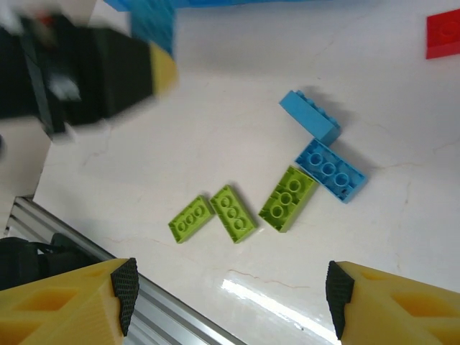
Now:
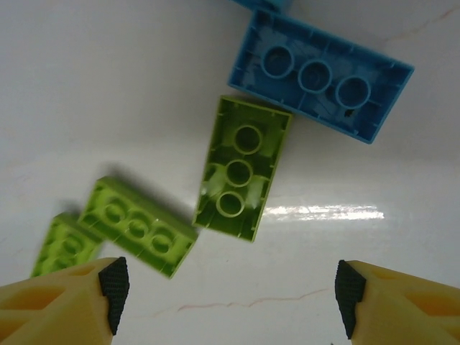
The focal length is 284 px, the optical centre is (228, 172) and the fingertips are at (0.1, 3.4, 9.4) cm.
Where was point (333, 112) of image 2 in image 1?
[332, 186]
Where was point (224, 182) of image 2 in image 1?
[278, 201]
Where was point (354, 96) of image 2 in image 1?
[342, 181]
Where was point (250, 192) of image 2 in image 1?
[288, 209]
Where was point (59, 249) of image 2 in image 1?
[191, 212]
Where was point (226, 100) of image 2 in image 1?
[291, 167]
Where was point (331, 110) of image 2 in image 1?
[332, 184]
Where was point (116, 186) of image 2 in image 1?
[231, 191]
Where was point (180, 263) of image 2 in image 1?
[242, 237]
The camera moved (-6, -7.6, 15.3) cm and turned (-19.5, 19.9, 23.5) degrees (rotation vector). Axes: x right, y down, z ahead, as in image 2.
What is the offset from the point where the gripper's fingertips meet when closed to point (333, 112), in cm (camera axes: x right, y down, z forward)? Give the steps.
Same point in image 1: (332, 186)
Lens distortion: small
Corrected for the turn = (332, 186) rotated by (19.5, -19.9, -23.5) degrees = (211, 67)
Shift in x = 211 - 333 = -122 px
Pixels from centre = 211 - 228 = -17 px
Depth = (focal length * move right - pixels from centre * move ahead) / shift = (284 * (-6) - (-17) * 15.3) / (-122) = (-1704 - (-260.1)) / (-122) = -1443.9 / (-122) = 11.8 cm
Right of the camera = (x - centre x) * depth / focal length = (333 - 228) * 11.8 / 284 = 4.4 cm
Down from the camera = (y - centre y) * depth / focal length = (112 - 172) * 11.8 / 284 = -2.5 cm
From the fingertips = (right, down, depth) - fingertips = (4.4, -2.5, 11.8) - (0.1, 3.4, 9.4) = (4.3, -5.9, 2.4) cm
Between the fingers? no
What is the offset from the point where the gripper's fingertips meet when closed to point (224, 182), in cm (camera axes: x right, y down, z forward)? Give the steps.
Same point in image 1: (278, 201)
Lens distortion: small
Corrected for the turn = (278, 201) rotated by (19.5, -19.9, -23.5) degrees = (167, 102)
Shift in y = 102 - 182 = -80 px
Pixels from centre = 102 - 172 = -70 px
Depth = (focal length * move down - pixels from centre * move ahead) / shift = (284 * (-7.6) - (-70) * 15.3) / (-80) = (-2158.4 - (-1071)) / (-80) = -1087.4 / (-80) = 13.6 cm
Right of the camera = (x - centre x) * depth / focal length = (224 - 228) * 13.6 / 284 = -0.2 cm
Down from the camera = (y - centre y) * depth / focal length = (182 - 172) * 13.6 / 284 = 0.5 cm
From the fingertips = (right, down, depth) - fingertips = (-0.2, 0.5, 13.6) - (0.1, 3.4, 9.4) = (-0.3, -2.9, 4.2) cm
Between the fingers? no
